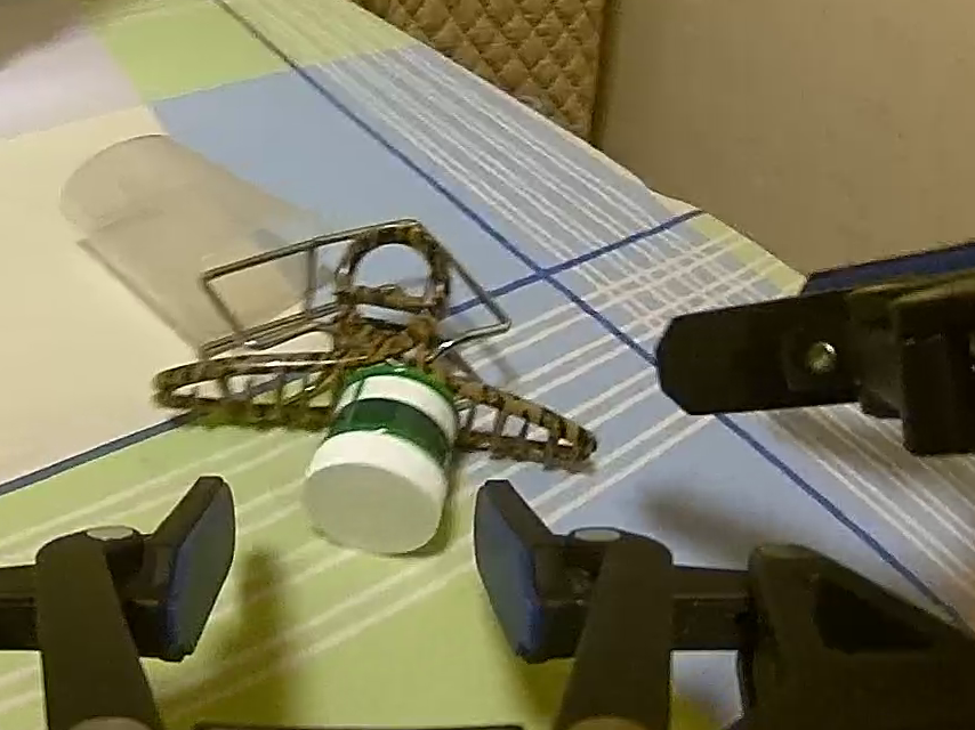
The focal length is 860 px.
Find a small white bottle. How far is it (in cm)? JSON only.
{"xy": [377, 484], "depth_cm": 17.7}
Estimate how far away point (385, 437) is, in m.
0.18
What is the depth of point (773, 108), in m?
0.76
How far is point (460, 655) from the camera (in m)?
0.17
